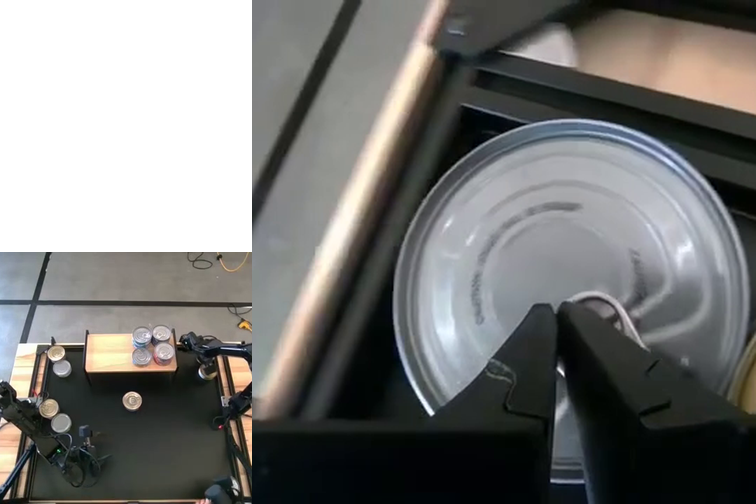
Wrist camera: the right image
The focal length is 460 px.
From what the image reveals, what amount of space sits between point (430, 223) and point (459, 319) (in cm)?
2.9

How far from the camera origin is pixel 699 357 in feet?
0.372

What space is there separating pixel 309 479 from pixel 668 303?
9.8cm

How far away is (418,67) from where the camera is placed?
0.155 meters

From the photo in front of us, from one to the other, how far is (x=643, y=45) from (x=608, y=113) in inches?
0.89

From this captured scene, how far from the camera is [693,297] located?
11.4cm

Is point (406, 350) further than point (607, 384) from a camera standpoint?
Yes

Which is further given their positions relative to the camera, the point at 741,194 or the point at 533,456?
the point at 741,194

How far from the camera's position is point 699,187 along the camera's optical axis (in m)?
0.117

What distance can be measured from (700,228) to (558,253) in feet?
0.123

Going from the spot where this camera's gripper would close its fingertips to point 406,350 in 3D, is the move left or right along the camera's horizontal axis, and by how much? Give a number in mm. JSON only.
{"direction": "left", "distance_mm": 42}

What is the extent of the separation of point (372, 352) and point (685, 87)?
0.126 meters

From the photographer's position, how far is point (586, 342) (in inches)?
3.28

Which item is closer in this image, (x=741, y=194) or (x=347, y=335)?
(x=741, y=194)

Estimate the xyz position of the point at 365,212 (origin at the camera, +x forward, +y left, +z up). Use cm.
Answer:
(15.2, 4.5, 1.3)

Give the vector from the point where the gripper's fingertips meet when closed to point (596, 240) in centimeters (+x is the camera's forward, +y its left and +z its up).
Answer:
(0.7, -0.8, 2.2)

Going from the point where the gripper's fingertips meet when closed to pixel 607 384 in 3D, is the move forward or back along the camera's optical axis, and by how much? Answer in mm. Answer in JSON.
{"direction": "back", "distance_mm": 37}

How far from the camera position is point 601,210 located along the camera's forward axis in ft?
0.383

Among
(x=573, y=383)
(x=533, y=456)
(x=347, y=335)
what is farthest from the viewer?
(x=347, y=335)

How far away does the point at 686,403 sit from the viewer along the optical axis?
0.198 feet

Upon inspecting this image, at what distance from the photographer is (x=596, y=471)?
7.9 centimetres

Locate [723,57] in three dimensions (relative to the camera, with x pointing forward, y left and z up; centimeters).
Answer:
(12.4, -6.2, 5.5)

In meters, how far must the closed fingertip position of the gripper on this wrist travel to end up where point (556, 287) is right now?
0.014

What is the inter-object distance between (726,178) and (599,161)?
35 millimetres

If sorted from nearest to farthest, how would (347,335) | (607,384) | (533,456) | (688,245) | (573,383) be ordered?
(533,456)
(607,384)
(573,383)
(688,245)
(347,335)

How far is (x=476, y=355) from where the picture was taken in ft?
0.390

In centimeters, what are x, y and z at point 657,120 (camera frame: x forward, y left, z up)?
(13.0, -4.5, 3.8)
